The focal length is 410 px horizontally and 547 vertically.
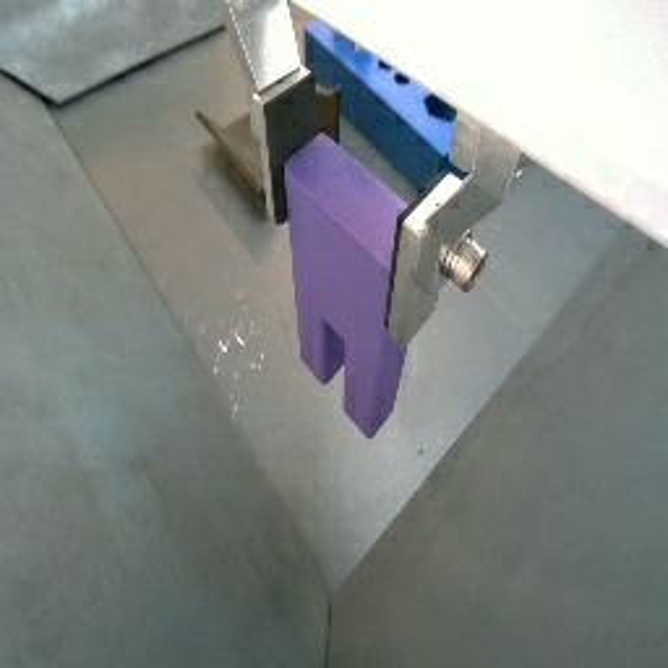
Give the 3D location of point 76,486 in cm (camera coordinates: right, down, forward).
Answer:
(-13.1, 6.0, 21.1)

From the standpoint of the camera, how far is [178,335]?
1.148ft

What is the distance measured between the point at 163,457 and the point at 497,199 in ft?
0.761

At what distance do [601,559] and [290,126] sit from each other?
0.206 metres

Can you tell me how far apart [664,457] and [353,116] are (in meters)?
0.394

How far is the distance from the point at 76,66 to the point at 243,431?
0.426 meters

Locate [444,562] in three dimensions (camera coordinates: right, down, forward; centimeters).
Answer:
(7.1, 10.3, 24.3)

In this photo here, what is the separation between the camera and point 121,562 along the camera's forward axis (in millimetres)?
201

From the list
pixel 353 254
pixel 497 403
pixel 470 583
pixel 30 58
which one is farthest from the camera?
pixel 30 58

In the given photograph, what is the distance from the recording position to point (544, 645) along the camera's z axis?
181 millimetres

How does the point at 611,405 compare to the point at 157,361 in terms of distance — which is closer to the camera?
the point at 611,405

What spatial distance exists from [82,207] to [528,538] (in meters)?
0.421

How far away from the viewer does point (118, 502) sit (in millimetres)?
221

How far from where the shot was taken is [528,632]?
18.8cm

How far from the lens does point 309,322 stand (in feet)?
0.611

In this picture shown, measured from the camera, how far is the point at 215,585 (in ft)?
0.737

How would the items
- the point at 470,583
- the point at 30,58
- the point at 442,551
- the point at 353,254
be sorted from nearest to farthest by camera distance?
the point at 353,254
the point at 470,583
the point at 442,551
the point at 30,58

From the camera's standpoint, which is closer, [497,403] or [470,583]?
[470,583]

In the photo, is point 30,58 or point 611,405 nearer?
point 611,405

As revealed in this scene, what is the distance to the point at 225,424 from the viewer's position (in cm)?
31.4

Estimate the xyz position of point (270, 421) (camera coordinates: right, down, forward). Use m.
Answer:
(-0.046, 0.054, 0.334)

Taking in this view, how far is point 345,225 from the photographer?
0.131 metres

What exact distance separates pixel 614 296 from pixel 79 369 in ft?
1.378
